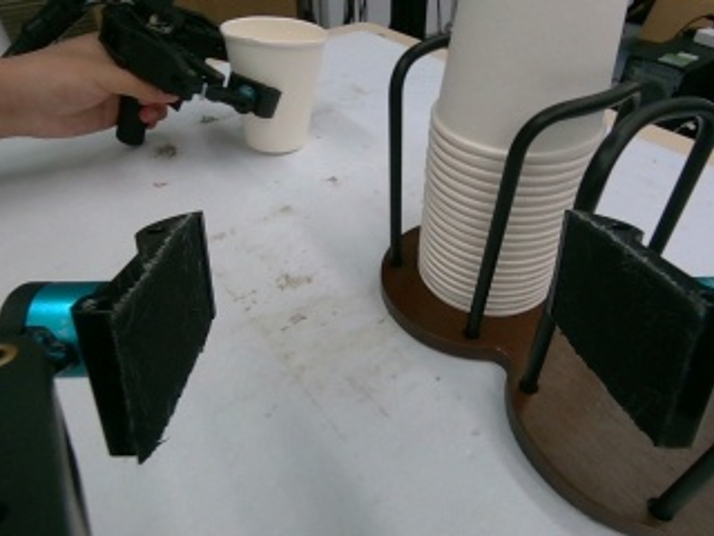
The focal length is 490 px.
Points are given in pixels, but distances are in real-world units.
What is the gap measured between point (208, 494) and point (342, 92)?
16.33 inches

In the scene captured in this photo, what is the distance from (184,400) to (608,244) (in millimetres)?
203

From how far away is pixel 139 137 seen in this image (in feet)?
1.326

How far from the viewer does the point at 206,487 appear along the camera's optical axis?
0.658ft

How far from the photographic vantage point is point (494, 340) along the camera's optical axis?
0.243m

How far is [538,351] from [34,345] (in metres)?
0.184

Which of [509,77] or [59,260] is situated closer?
[509,77]

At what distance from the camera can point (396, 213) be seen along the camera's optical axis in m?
0.261

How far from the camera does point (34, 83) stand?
32.0 cm

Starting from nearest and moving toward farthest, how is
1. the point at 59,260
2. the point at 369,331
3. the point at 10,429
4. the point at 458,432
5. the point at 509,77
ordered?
the point at 10,429, the point at 509,77, the point at 458,432, the point at 369,331, the point at 59,260

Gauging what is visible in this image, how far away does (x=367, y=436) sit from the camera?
0.217 meters

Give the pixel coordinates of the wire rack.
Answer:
(500,211)

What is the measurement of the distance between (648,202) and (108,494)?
1.220ft

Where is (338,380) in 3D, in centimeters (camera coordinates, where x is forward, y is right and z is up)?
(23.9, -0.9, -5.6)

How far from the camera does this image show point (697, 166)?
184 millimetres

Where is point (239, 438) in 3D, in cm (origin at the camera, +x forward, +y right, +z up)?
(21.7, -5.3, -7.7)

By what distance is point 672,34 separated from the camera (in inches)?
63.34

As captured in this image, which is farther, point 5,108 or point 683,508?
point 5,108
